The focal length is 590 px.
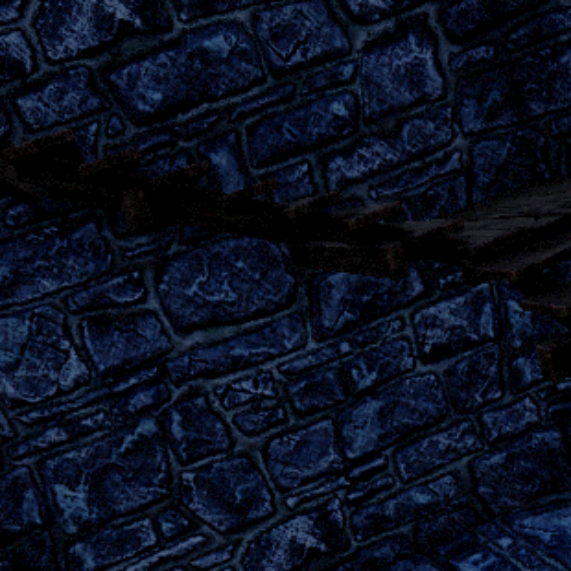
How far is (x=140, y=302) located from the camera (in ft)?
16.7

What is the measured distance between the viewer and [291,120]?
5.36 meters

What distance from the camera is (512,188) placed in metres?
5.96

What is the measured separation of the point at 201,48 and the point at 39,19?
1.31 meters

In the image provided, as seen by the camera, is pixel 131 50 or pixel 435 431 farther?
pixel 435 431

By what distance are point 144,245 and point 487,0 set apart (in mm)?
3753

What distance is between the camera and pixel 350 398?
5710 millimetres

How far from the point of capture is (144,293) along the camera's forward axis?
510 cm

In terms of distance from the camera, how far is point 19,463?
489 centimetres

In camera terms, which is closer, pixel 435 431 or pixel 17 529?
pixel 17 529

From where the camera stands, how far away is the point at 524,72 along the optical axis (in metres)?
5.69

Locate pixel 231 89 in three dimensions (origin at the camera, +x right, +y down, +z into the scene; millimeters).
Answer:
(-491, -1665, 5191)

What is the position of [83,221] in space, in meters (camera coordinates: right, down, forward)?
(-1.73, -0.53, 4.91)

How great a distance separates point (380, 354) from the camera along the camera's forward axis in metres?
5.76

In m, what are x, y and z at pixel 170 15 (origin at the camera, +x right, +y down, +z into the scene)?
(-0.98, -2.22, 5.01)

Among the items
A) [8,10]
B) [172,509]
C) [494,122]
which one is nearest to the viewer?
[8,10]

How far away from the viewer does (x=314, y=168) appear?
17.9ft

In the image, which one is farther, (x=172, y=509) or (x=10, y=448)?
(x=172, y=509)

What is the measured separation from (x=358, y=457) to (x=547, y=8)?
425cm

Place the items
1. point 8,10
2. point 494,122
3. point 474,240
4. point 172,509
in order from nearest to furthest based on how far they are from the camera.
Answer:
1. point 474,240
2. point 8,10
3. point 172,509
4. point 494,122

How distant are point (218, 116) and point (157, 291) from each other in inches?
62.9

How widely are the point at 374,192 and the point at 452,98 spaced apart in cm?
112

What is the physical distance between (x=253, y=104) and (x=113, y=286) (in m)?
2.00
